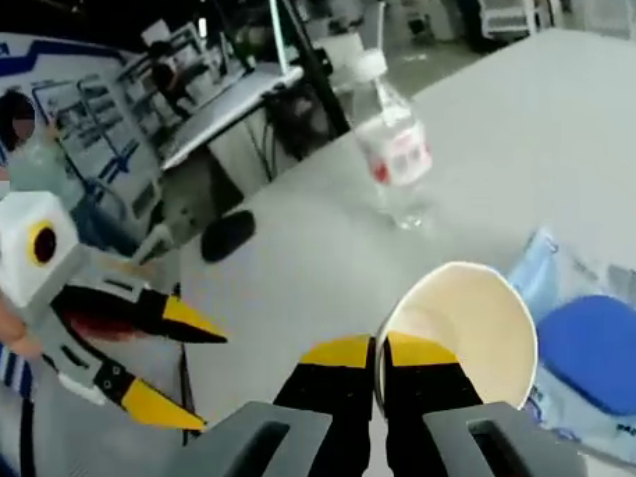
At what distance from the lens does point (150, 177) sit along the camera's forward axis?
244.0 cm

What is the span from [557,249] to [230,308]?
335 millimetres

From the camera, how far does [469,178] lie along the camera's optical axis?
293mm

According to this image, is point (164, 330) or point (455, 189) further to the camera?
point (455, 189)

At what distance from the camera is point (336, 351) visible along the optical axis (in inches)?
3.65

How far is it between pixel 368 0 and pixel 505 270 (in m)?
4.841

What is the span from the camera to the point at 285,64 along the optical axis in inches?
15.18

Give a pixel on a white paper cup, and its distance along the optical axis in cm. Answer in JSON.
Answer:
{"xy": [466, 320], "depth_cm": 11.4}

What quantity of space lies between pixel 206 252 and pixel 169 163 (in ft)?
0.493

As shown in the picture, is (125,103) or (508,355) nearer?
(508,355)

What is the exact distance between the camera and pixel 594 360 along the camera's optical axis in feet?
0.372

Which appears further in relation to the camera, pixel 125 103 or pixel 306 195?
pixel 125 103

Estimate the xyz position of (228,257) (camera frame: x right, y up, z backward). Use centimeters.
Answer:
(-12.6, -2.9, -40.3)

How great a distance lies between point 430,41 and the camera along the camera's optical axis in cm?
326.2

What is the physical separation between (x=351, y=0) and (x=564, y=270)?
16.082 ft

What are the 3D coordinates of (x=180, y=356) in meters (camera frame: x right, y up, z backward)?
(-0.173, -0.147, -0.314)

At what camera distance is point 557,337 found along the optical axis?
0.141m

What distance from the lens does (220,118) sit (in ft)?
1.319
